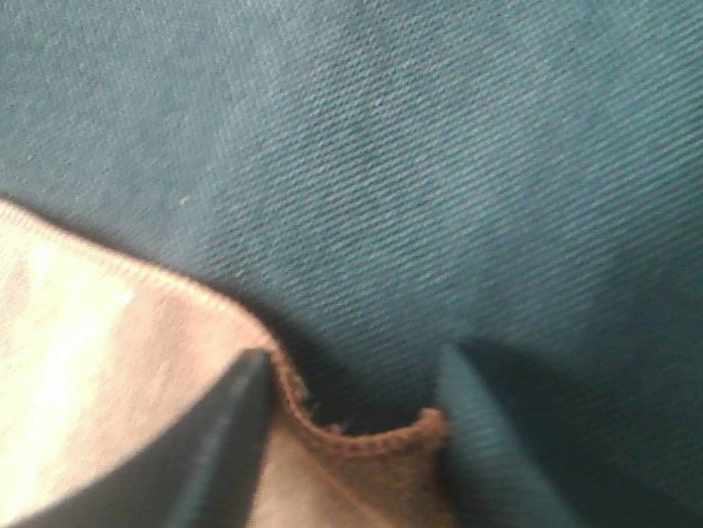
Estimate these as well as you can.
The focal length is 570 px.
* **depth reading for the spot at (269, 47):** 0.128 m
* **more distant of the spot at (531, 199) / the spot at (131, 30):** the spot at (131, 30)
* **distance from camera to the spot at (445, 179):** 0.118 m
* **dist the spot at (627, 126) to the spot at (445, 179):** 0.036 m
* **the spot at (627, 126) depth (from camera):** 0.111 m
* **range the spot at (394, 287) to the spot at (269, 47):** 0.062 m
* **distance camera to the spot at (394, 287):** 0.118 m
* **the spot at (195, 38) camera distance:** 0.132 m
